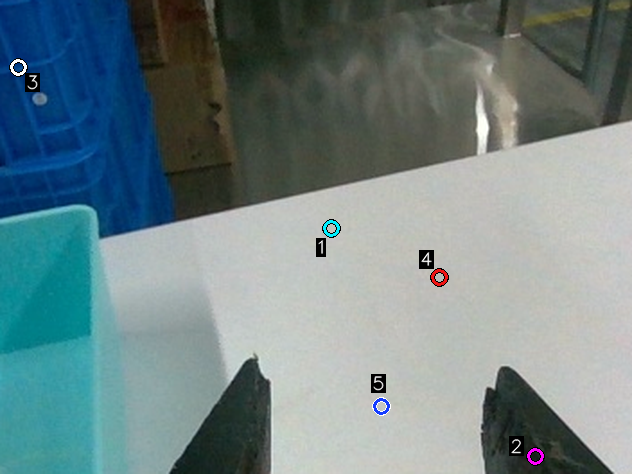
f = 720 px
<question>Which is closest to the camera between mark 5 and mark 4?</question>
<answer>mark 5</answer>
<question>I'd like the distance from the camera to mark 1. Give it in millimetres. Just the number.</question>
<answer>570</answer>
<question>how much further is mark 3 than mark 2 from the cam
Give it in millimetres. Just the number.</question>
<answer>438</answer>
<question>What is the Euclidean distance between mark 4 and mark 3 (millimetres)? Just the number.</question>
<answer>341</answer>
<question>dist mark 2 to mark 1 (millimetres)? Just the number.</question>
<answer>492</answer>
